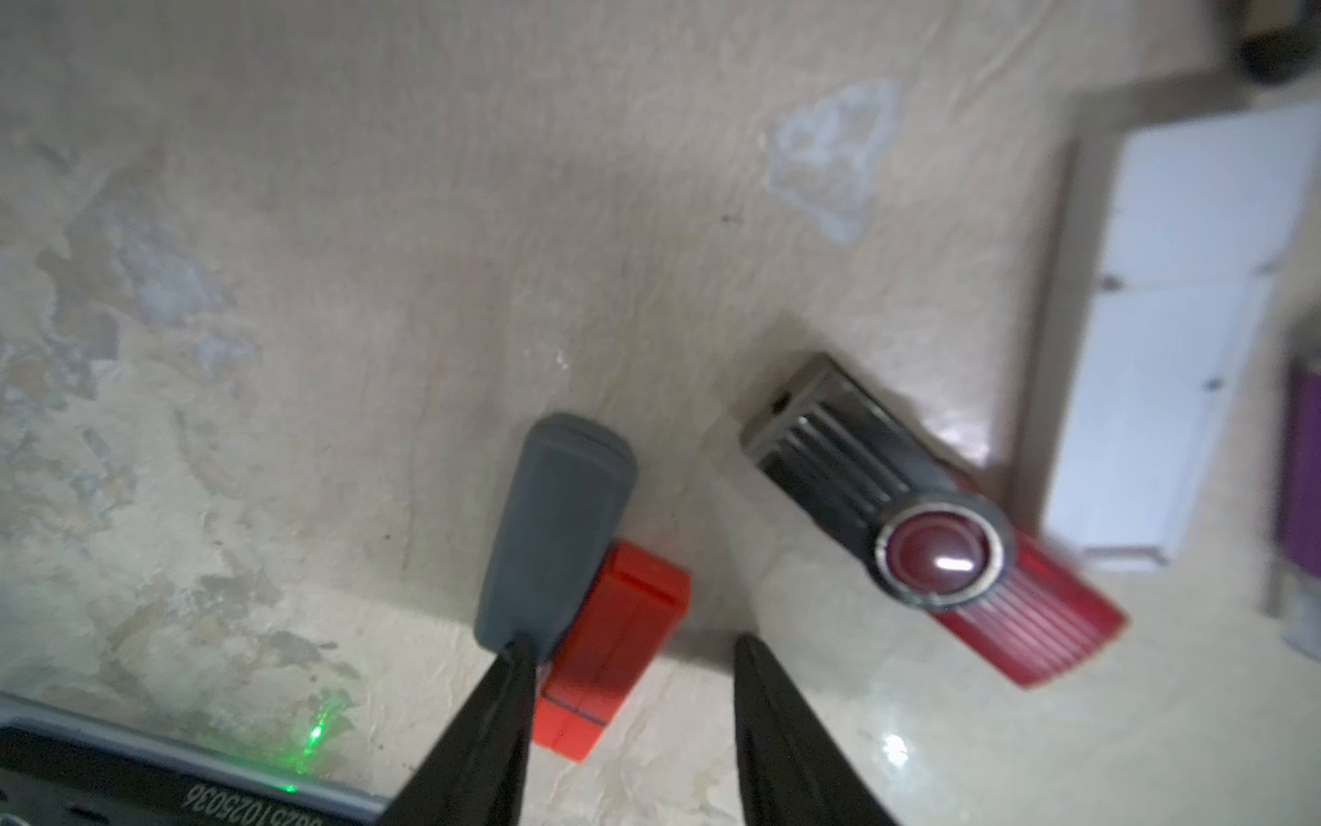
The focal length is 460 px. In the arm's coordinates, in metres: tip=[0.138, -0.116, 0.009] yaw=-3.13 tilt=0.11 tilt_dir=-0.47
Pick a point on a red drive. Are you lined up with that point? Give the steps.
Red drive: pixel (635, 606)
Where the gripper would land: (647, 665)
Offset right in the image ≈ -0.001 m
Offset up in the image ≈ 0.024 m
Image right, in the arm's axes = (cos(yaw), sin(yaw)) = (cos(-3.13), sin(-3.13)) = (-1.000, -0.012)
Image up, in the arm's axes = (-sin(yaw), cos(yaw)) = (0.012, -1.000)
Move = offset right × image right + offset up × image up = -0.001 × (-1.000, -0.012) + 0.024 × (0.012, -1.000) = (0.001, -0.024) m
New position = tip + move = (0.138, -0.116) + (0.001, -0.024) = (0.139, -0.140) m
Length of the move = √(0.001² + (-0.024)²) = 0.024 m
Lined up (within 0.02 m)? 0.024 ≥ 0.02, so no
